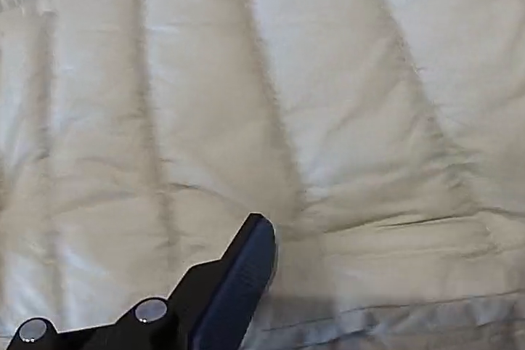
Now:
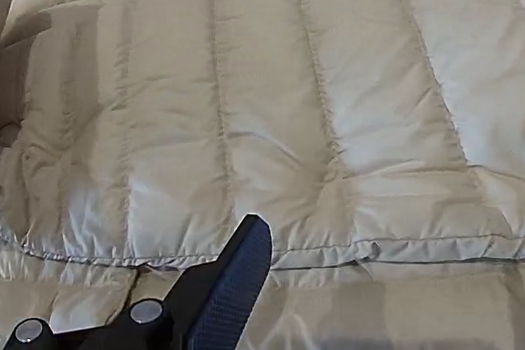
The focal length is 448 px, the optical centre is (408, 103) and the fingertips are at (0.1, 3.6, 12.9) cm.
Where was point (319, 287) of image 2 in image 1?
out of view
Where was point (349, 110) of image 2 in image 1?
[319, 147]
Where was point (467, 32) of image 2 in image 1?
[467, 32]
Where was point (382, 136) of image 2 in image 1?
[365, 180]
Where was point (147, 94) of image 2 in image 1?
[75, 134]
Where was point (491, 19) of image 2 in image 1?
[496, 14]
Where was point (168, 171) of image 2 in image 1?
[102, 238]
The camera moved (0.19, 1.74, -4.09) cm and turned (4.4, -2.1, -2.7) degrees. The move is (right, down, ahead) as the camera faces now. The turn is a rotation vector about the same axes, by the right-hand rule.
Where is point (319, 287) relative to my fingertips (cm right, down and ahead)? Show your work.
Match in image 1: out of view, so can't triangulate
Depth by eye: about 14.3 cm
Right of the camera: about -3.0 cm
Down from the camera: about 6.3 cm
Offset = (right, down, depth) - fingertips = (-3.0, 6.3, 14.3) - (0.1, 3.6, 12.9) = (-3.1, 2.7, 1.4) cm
Between the fingers? no
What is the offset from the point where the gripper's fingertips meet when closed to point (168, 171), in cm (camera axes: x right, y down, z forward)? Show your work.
Match in image 1: (102, 238)
Lens distortion: too large to triangulate
Depth by eye: about 16.3 cm
Right of the camera: about -9.8 cm
Down from the camera: about 2.8 cm
Offset = (right, down, depth) - fingertips = (-9.8, 2.8, 16.3) - (0.1, 3.6, 12.9) = (-9.9, -0.8, 3.4) cm
Between the fingers? no
